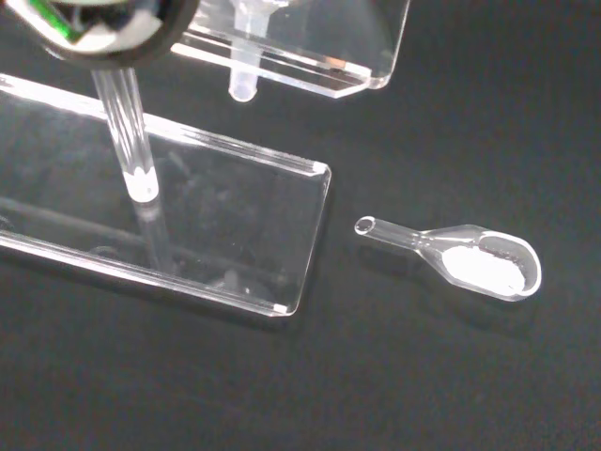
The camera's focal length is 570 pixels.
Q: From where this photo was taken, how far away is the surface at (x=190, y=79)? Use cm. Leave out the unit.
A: 35.8
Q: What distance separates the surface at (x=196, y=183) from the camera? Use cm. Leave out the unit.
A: 32.9
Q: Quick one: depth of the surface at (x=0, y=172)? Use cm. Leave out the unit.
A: 31.6
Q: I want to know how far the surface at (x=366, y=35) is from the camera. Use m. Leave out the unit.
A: 0.152
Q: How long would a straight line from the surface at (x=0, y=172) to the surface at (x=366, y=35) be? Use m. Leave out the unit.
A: 0.246
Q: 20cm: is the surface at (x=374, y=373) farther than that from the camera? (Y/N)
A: Y
